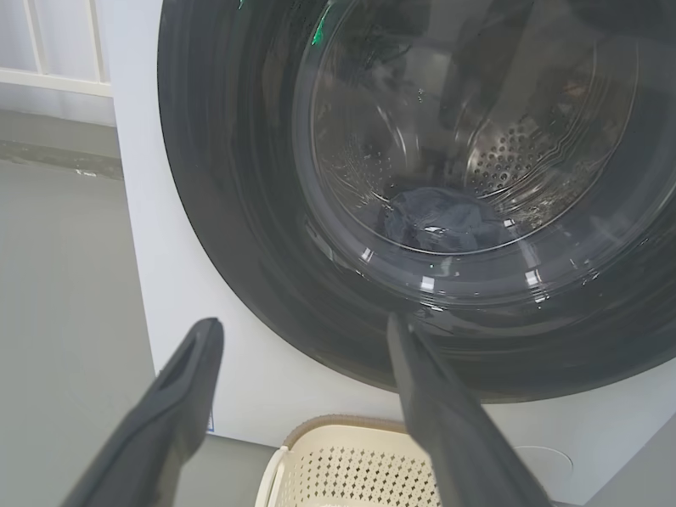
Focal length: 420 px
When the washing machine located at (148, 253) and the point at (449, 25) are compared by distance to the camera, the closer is the point at (449, 25).
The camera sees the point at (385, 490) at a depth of 510 millimetres.
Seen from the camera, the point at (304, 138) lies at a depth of 333 millimetres.
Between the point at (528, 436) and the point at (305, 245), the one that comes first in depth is the point at (305, 245).
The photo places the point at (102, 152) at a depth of 1102 millimetres.
